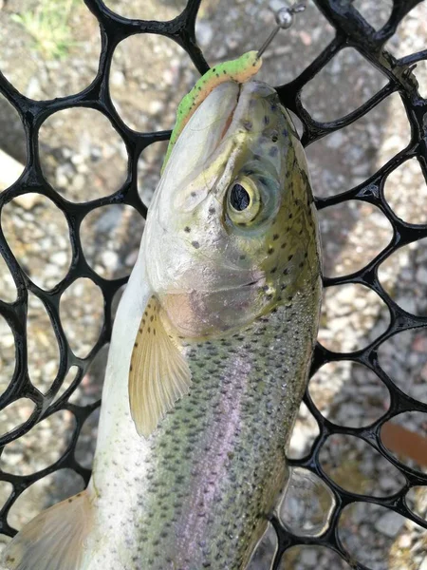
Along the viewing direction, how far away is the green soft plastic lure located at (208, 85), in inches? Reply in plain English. 10.5 inches from the camera.
